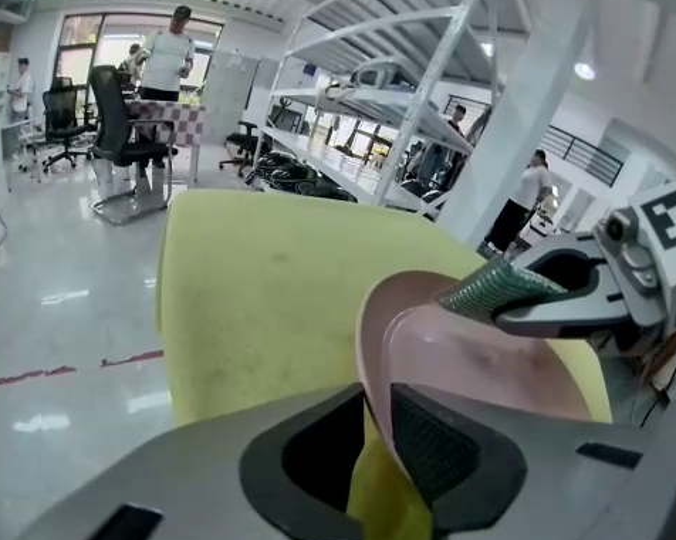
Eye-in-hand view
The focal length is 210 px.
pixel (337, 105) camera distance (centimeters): 135
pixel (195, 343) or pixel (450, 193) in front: pixel (195, 343)
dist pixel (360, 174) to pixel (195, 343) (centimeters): 128
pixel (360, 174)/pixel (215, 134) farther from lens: pixel (215, 134)
